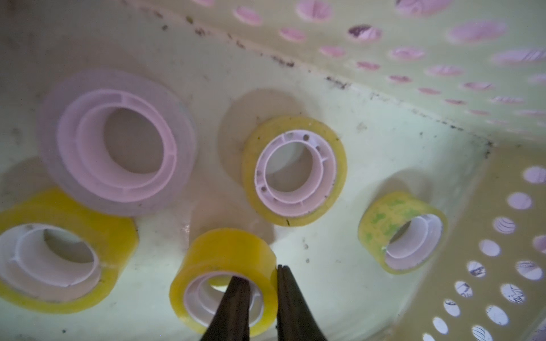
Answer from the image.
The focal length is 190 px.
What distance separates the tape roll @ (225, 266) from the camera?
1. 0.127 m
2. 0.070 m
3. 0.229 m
2
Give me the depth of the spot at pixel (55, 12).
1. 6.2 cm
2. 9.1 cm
1
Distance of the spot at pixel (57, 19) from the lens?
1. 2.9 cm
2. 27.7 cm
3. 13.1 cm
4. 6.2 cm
4
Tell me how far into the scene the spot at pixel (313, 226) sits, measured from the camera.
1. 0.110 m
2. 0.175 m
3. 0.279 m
1
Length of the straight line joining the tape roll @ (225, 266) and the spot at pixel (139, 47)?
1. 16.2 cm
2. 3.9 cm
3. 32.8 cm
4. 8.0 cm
4
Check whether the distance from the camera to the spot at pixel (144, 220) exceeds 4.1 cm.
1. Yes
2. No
1
